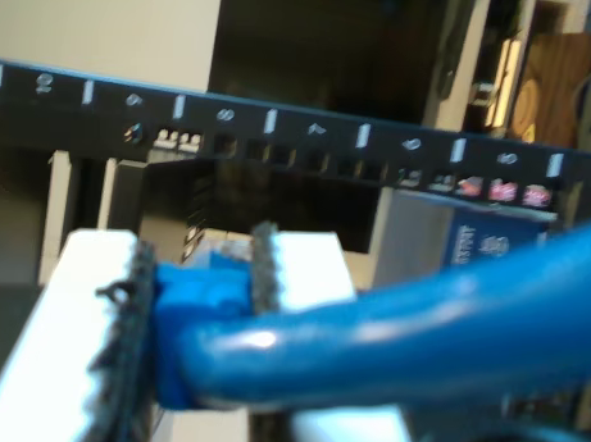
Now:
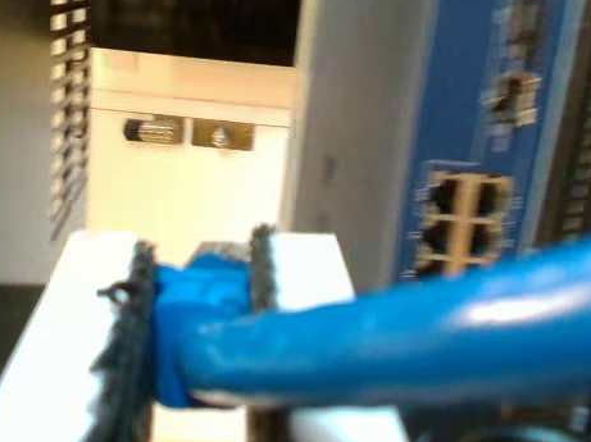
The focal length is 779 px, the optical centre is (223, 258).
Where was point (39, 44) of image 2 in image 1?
hidden
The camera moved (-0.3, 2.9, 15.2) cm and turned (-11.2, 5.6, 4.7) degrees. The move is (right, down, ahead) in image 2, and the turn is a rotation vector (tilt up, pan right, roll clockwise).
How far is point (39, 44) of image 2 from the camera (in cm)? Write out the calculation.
Same point in image 1: hidden, so can't triangulate
Depth by eye ≈ 41.8 cm
